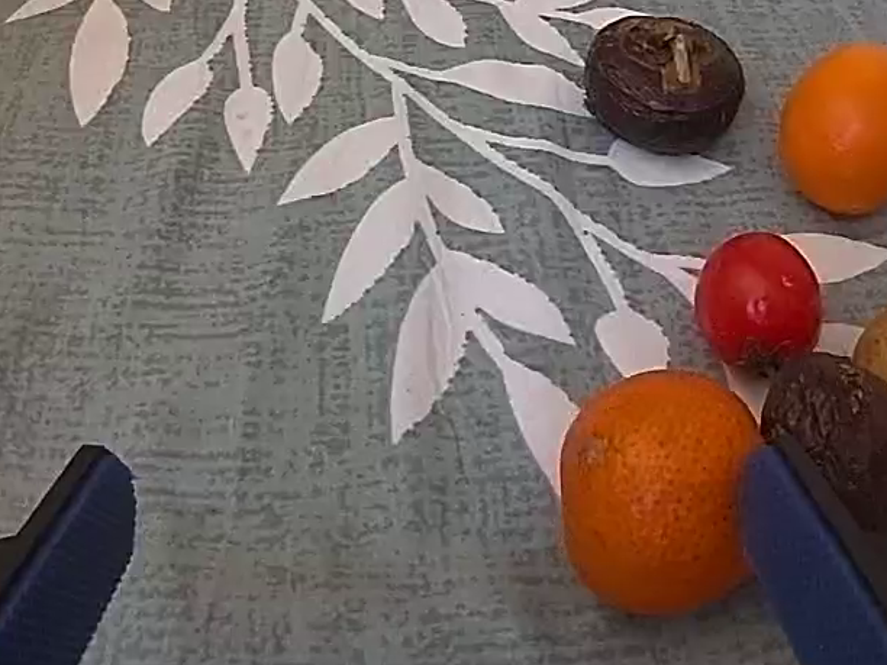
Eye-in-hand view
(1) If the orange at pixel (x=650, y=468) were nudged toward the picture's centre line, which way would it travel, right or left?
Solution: left
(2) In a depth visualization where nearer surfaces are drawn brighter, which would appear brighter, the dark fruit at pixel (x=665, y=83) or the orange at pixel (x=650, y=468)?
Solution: the orange
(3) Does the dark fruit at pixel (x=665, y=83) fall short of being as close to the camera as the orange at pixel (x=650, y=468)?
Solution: yes
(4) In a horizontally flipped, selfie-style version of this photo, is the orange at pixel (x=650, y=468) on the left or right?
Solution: left
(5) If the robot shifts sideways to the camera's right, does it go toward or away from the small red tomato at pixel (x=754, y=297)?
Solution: toward
